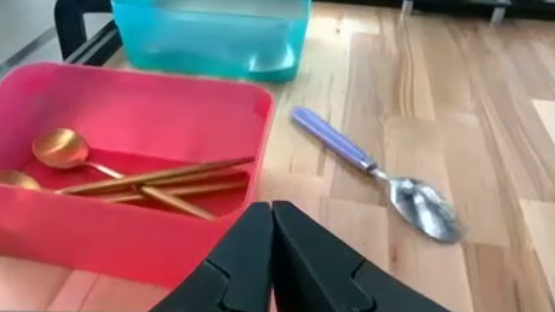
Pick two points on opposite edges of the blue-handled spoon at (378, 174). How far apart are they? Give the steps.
True size ≈ 15.6 cm
Opposite edges: (293, 114), (461, 234)
Apparent size = √((461 - 293)² + (234 - 114)²) = 206 px
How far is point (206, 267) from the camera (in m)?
0.072
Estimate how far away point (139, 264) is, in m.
0.246
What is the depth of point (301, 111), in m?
0.385
